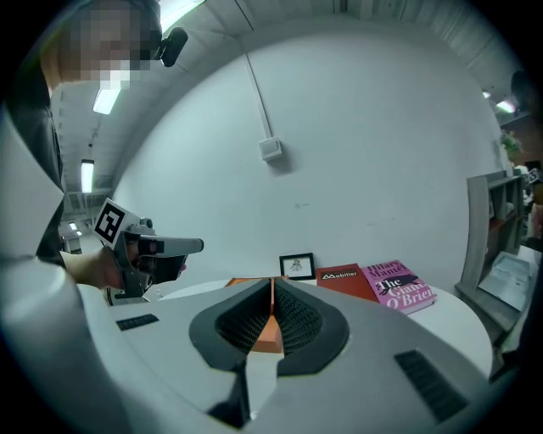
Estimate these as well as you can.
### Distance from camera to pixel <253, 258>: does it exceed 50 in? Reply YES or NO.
NO

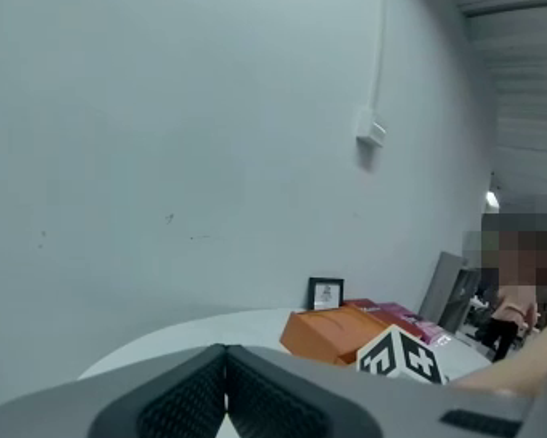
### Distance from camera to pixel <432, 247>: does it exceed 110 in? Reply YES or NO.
NO

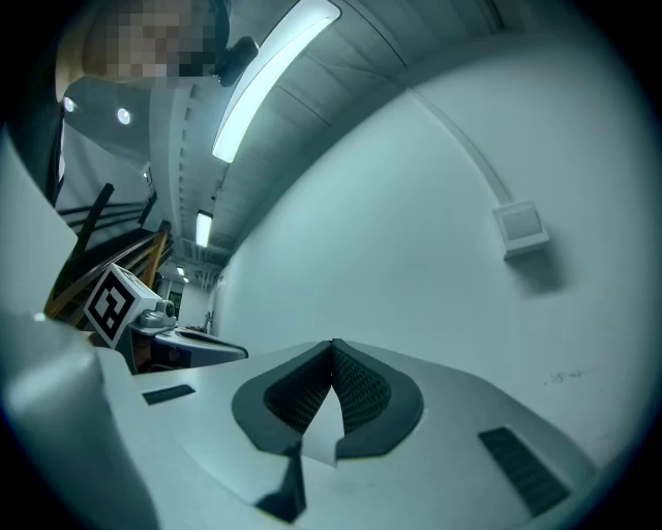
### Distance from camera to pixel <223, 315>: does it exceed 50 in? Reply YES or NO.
YES

